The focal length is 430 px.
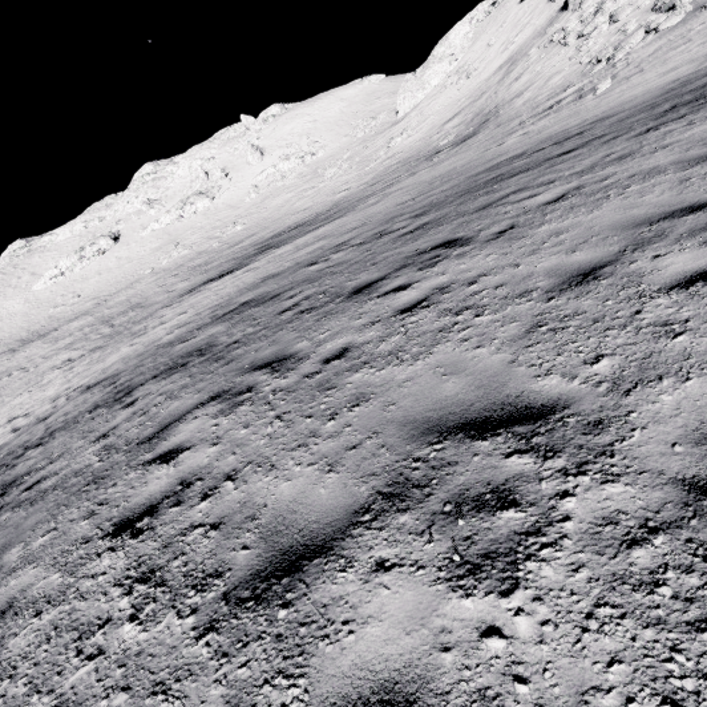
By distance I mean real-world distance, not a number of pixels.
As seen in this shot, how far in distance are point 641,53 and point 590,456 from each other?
2692 centimetres

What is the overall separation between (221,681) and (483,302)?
169 inches

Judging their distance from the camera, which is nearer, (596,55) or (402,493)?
(402,493)

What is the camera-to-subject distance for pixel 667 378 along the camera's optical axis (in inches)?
111

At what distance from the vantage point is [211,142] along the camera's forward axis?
7468 cm

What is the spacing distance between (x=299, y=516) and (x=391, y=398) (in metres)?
1.41

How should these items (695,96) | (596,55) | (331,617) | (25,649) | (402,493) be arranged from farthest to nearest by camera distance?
(596,55)
(695,96)
(25,649)
(402,493)
(331,617)

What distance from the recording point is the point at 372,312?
6.48 metres

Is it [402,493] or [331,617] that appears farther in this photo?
[402,493]

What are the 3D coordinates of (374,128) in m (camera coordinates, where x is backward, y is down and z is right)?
(-52.41, -28.63, 2.62)

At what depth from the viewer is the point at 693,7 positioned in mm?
20255

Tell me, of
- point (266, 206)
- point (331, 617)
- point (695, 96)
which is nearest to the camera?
point (331, 617)

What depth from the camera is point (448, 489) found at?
9.06 ft

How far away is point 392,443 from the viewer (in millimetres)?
3441

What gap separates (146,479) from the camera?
4.91 m

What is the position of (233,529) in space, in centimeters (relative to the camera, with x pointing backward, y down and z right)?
(-339, 135, -93)

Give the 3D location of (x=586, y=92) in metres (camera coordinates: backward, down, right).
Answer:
(-21.27, -13.65, 12.17)

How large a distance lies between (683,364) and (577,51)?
34449 millimetres

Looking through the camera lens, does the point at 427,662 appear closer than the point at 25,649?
Yes

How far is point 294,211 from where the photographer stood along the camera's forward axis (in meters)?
43.8

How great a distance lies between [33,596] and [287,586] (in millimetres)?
2806

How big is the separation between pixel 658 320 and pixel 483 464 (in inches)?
77.2

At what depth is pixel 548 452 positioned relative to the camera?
2.69 metres
